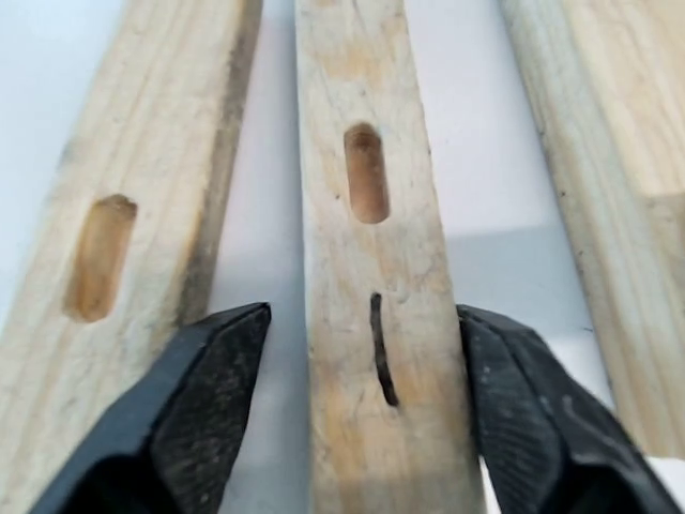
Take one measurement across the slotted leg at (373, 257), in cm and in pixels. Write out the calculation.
Actual size: about 3.8 cm
Endpoints: (305, 259), (444, 255)
Size in the image = sqrt((444 - 305)^2 + (259 - 255)^2) = 139 px
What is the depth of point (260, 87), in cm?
12.9
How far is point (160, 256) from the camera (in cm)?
9.2
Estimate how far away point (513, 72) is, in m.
0.135
